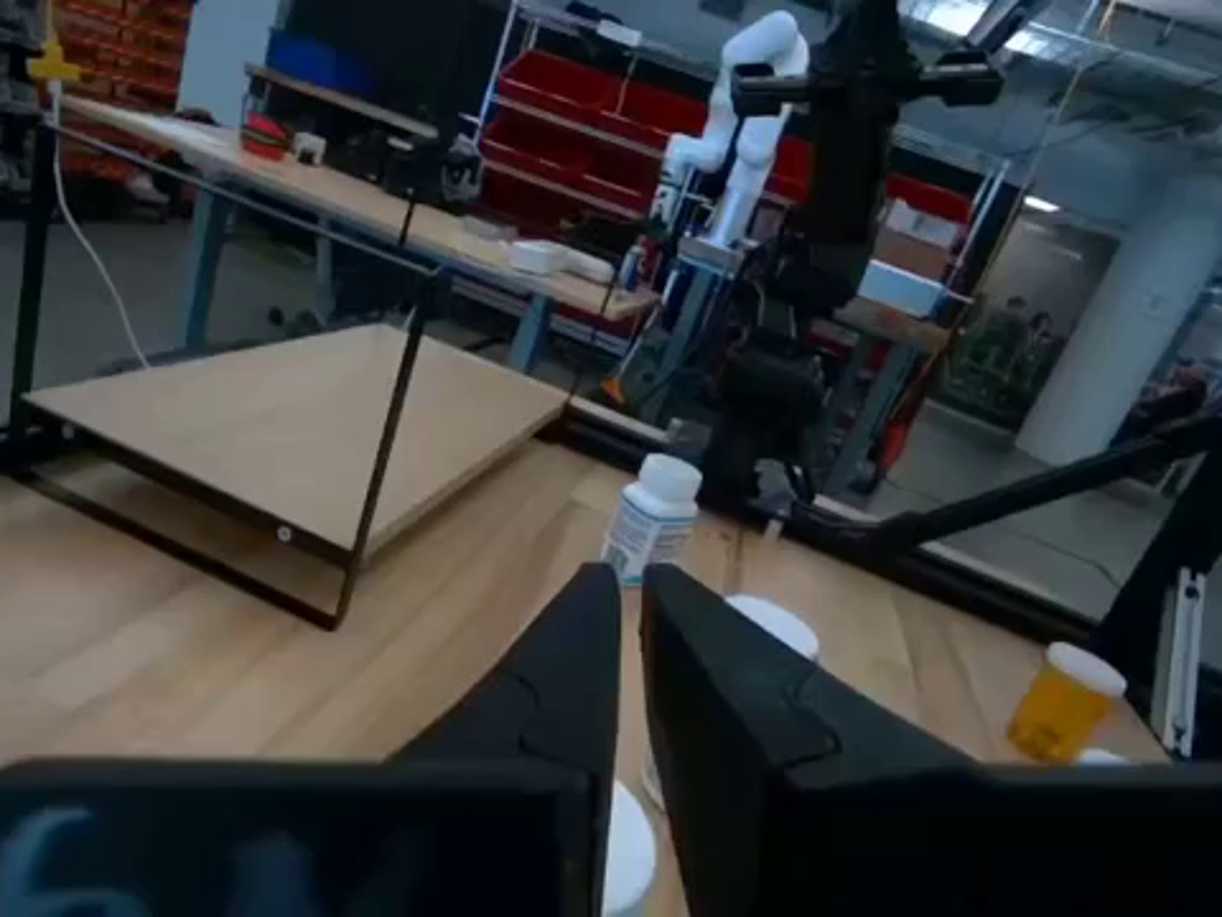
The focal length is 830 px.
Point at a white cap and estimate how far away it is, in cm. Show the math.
Location: (670, 475)
Opposite edges: (641, 464), (696, 492)
Size in pixels = √((696 − 641)² + (492 − 464)²) = 62 px
Actual size ≈ 4.1 cm
Distance = focal length × actual size ÷ size in pixels = 830 × 4.1 ÷ 62 = 54.9 cm
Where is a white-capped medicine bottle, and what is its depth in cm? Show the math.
Location: (653, 523)
Opposite edges: (618, 509), (687, 535)
Size in pixels = √((687 − 618)² + (535 − 509)²) = 74 px
Actual size ≈ 5.1 cm
Distance = focal length × actual size ÷ size in pixels = 830 × 5.1 ÷ 74 = 57.2 cm
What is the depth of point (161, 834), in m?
0.034
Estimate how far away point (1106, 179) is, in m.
4.210
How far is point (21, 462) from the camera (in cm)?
43.0
